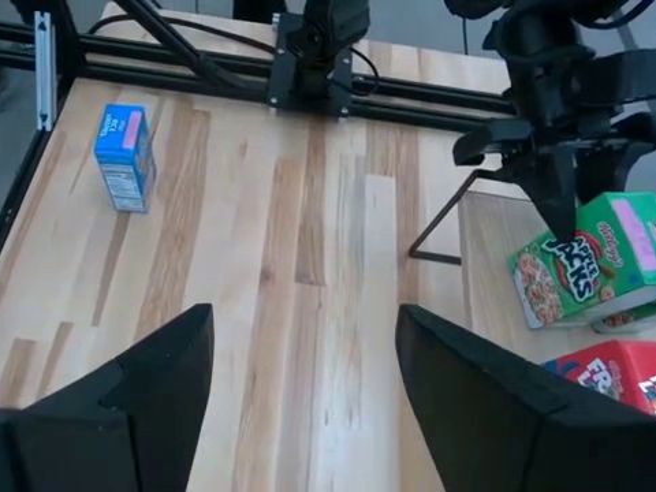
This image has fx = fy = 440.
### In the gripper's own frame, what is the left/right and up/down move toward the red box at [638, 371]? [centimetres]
To center the red box at [638, 371] on the tool axis, the gripper moves 20.7 centimetres right and 9.9 centimetres down.

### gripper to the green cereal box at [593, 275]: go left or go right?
In the photo, the green cereal box at [593, 275] is found to the right of the gripper.

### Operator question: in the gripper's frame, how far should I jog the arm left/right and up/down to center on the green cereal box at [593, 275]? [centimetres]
The alignment correction needed for the green cereal box at [593, 275] in the end effector's frame is 23.5 centimetres right and 7.7 centimetres down.

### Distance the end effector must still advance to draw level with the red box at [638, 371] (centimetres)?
The approach depth from the fingertips to the red box at [638, 371] is about 11.7 centimetres.

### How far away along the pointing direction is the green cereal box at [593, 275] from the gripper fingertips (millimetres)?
The along-axis distance from the fingertips to the green cereal box at [593, 275] works out to 203 millimetres.

